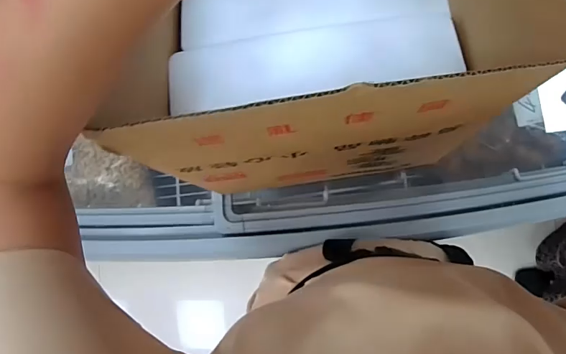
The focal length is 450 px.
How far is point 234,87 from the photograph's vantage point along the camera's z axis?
1.329 ft

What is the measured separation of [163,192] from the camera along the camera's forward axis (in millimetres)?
863

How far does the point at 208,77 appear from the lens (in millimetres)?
414

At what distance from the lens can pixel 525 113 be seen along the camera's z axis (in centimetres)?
70.1

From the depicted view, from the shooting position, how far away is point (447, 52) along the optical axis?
39.7cm

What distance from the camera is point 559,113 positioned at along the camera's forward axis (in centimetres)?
68.0

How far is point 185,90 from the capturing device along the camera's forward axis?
413 mm

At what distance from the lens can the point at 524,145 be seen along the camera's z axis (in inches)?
28.08
